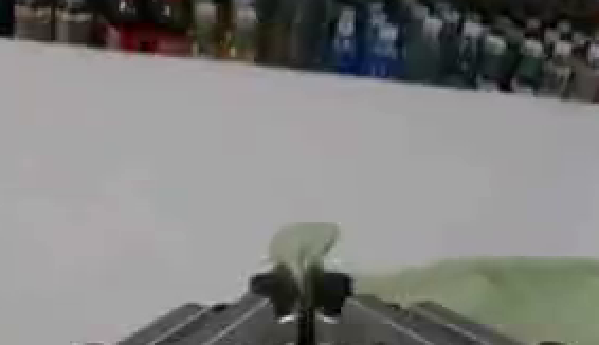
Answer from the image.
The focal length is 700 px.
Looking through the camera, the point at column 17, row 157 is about 32.8cm away.
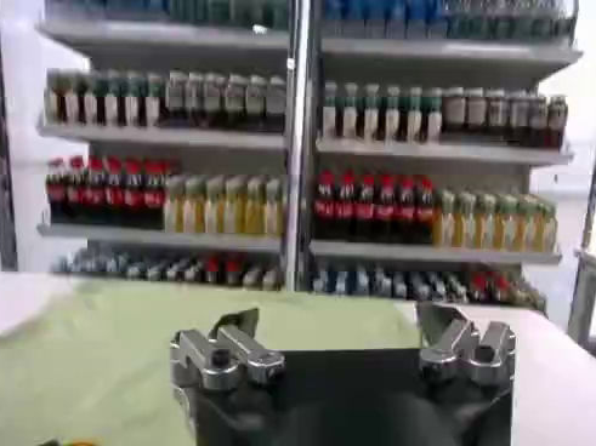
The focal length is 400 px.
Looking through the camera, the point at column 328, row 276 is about 155.8cm away.
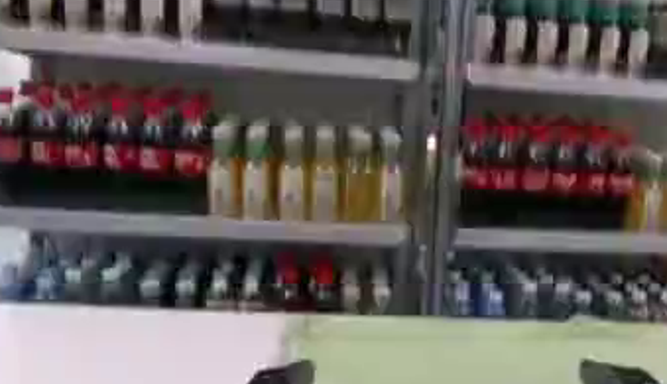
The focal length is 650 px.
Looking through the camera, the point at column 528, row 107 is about 169.2cm away.
